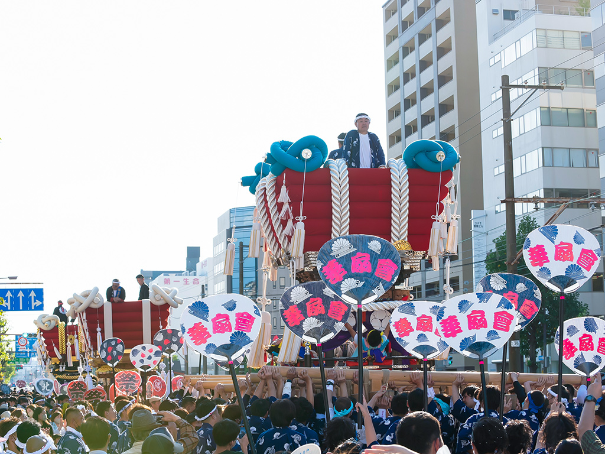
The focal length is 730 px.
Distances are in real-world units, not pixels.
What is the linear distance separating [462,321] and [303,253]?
4481 millimetres

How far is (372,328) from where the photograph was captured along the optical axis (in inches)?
420

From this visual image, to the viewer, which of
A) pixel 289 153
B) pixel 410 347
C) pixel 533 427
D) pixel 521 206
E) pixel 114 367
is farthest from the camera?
pixel 521 206

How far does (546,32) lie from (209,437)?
3409cm

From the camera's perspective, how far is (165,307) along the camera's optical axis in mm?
17406

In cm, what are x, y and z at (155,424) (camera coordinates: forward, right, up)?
(520, -105, -140)

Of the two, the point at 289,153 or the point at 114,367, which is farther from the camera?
the point at 114,367

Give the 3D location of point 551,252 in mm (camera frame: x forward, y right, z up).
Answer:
(6867, 2339, -236)

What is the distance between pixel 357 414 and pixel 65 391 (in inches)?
370

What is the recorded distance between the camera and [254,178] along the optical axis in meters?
11.7

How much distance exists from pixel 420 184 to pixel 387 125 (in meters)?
40.0

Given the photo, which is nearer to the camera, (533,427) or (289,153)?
(533,427)

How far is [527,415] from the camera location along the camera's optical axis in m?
5.98

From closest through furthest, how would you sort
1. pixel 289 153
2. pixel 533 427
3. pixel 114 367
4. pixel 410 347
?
pixel 533 427, pixel 410 347, pixel 289 153, pixel 114 367

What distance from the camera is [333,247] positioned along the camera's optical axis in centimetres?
623

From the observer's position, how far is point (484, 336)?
605 centimetres

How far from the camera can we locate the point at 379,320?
10.6 metres

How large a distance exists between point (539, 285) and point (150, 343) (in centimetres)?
1640

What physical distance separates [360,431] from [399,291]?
5.57 m

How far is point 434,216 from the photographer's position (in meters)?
10.7

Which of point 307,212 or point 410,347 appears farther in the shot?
point 307,212

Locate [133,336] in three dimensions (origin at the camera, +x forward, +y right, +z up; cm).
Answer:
(1684, -389, -253)

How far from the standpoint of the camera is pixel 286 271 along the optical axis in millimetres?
73312
